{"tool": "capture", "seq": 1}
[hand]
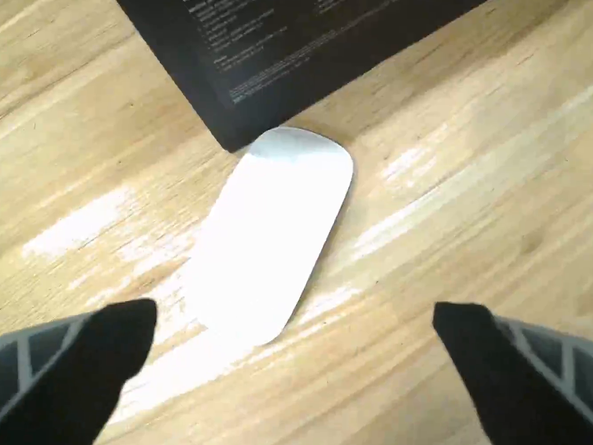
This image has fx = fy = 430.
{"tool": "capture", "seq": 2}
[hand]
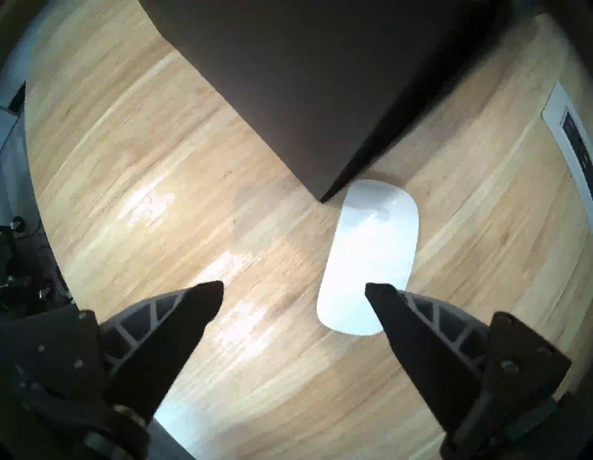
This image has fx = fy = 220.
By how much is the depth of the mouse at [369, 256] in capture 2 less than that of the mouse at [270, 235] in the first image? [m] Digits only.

0.059

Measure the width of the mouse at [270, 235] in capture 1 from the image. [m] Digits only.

0.059

